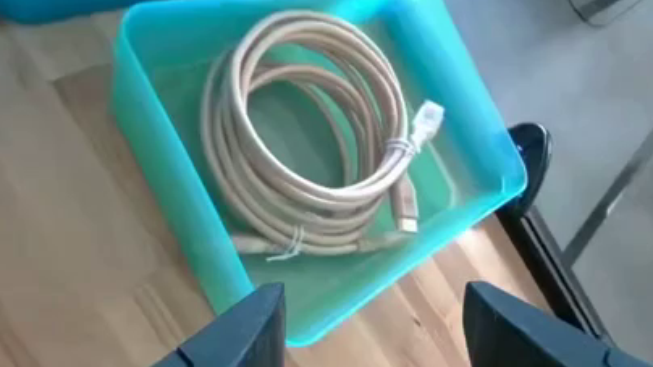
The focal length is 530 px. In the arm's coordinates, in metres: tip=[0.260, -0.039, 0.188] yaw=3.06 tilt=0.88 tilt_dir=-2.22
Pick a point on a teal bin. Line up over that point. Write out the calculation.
Teal bin: at (178, 33)
Going straight down, the gripper lands at: (137, 359)
Error right in the image ≈ -0.011 m (measured in the arm's xy plane; from this camera angle, the point appears right of the landing spot)
Error up in the image ≈ 0.175 m
Image right, in the arm's axes = (cos(yaw), sin(yaw)) = (cos(3.06), sin(3.06)) = (-0.997, 0.082)
Image up, in the arm's axes = (-sin(yaw), cos(yaw)) = (-0.082, -0.997)
Move = error right × image right + error up × image up = -0.011 × (-0.997, 0.082) + 0.175 × (-0.082, -0.997) = (-0.003, -0.175) m
Goal = tip + move = (0.260, -0.039) + (-0.003, -0.175) = (0.257, -0.214) m
Length of the move = √((-0.003)² + (-0.175)²) = 0.175 m
Lined up before moving (within 0.02 m)? 0.175 ≥ 0.02, so no
